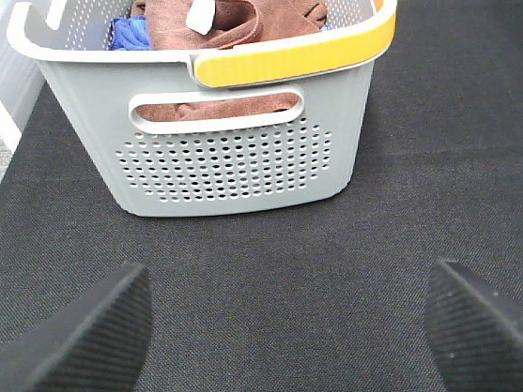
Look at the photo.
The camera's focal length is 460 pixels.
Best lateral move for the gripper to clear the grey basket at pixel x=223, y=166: right.
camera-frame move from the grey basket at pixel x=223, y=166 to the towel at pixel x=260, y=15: 2.6 cm right, 14.0 cm up and 5.7 cm forward
